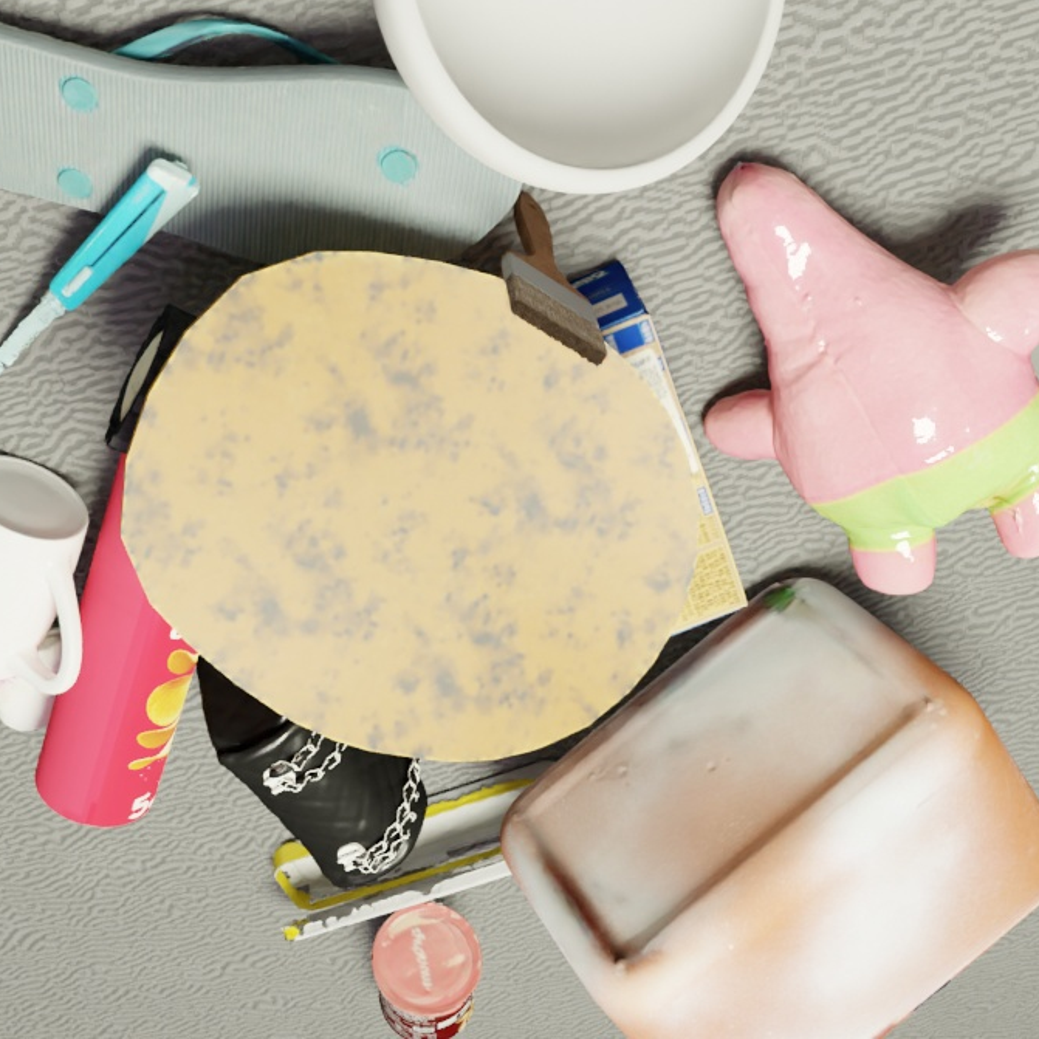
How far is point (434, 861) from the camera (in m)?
0.89
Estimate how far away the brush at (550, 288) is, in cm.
60.3
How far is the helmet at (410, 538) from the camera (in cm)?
64.6
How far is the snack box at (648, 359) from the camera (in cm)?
73.2
